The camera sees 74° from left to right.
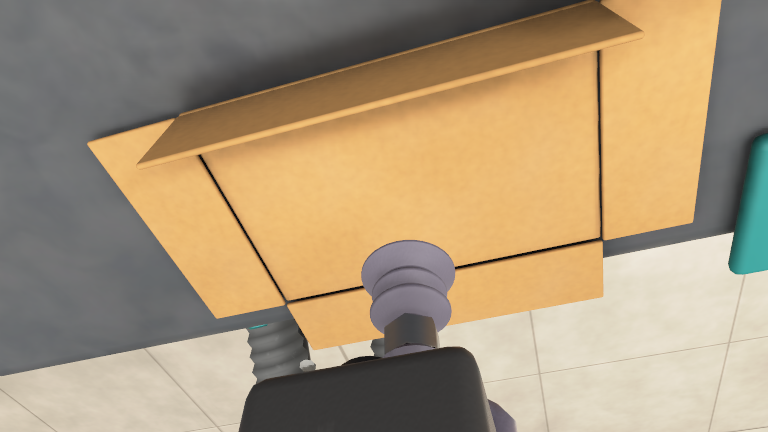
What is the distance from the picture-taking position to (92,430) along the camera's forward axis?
6.306 ft

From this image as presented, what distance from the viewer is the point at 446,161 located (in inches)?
10.44

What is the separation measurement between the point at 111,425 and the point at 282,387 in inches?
87.76

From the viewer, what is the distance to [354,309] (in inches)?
13.07

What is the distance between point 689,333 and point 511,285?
5.179 ft

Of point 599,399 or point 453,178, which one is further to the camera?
point 599,399

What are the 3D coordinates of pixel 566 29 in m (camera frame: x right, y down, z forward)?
(0.071, -0.072, 0.196)

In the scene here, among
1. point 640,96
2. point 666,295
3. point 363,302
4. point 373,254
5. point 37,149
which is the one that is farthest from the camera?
point 666,295

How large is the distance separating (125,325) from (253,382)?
1.495 meters

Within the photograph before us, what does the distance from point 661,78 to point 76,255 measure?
33.7 centimetres

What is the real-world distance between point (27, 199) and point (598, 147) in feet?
1.024

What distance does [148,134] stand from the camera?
0.251 metres

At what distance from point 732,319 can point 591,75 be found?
167.6 cm

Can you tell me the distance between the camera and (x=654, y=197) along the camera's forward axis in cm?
27.7

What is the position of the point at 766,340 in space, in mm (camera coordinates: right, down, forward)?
(1220, 397, 1614)

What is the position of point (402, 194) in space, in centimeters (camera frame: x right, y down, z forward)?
(1.0, -1.2, 27.8)

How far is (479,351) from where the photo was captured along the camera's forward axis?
64.50 inches

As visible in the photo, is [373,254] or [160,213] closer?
[373,254]

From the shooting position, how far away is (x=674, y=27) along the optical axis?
0.220 meters

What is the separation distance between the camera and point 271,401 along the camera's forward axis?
6.5cm

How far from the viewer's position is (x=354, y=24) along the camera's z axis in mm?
225

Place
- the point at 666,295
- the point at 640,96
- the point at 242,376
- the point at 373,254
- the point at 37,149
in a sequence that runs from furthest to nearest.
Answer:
the point at 242,376 > the point at 666,295 > the point at 37,149 > the point at 640,96 > the point at 373,254
